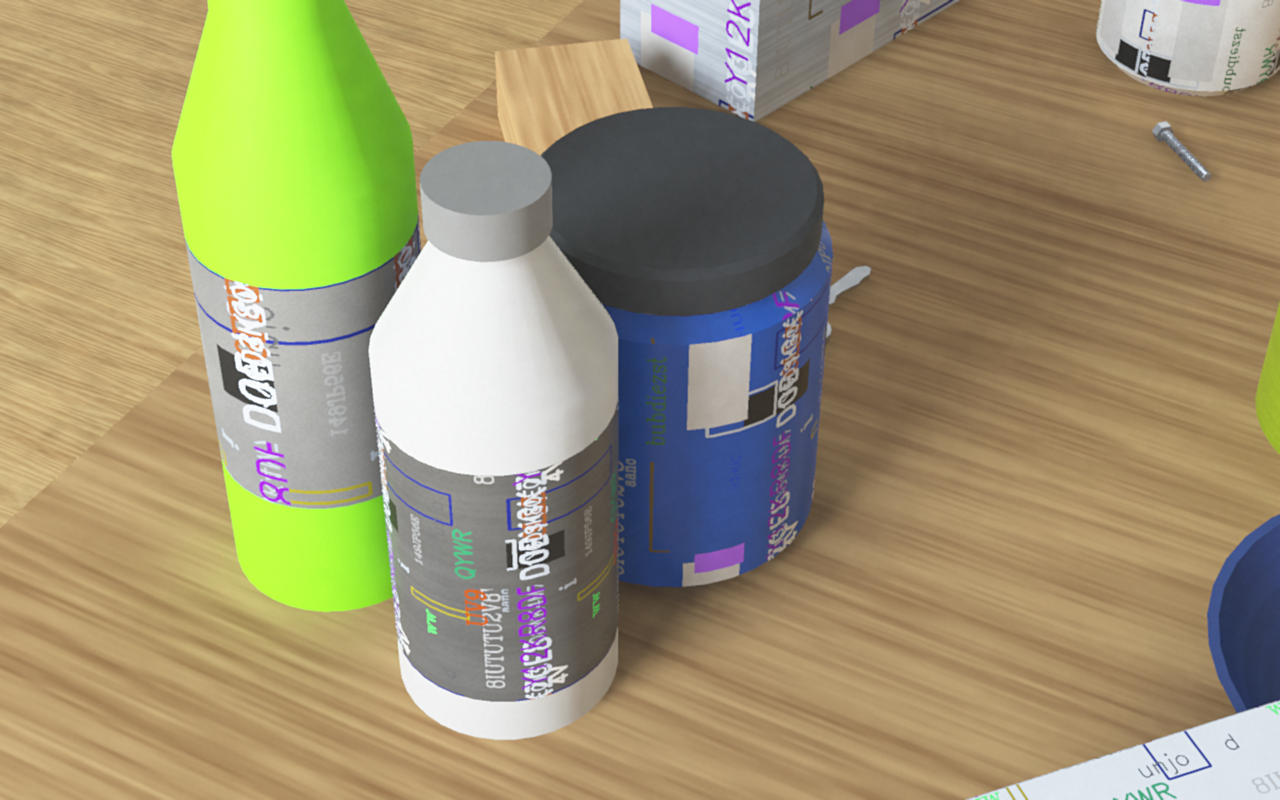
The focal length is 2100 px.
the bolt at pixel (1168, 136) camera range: 77.5 cm
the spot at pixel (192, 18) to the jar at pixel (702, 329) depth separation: 171.2 cm
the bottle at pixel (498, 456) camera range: 49.4 cm
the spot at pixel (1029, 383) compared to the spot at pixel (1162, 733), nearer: The spot at pixel (1162, 733)
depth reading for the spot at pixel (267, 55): 49.2 cm
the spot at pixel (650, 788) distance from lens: 54.8 cm
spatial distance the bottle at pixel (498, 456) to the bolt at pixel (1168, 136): 37.9 cm
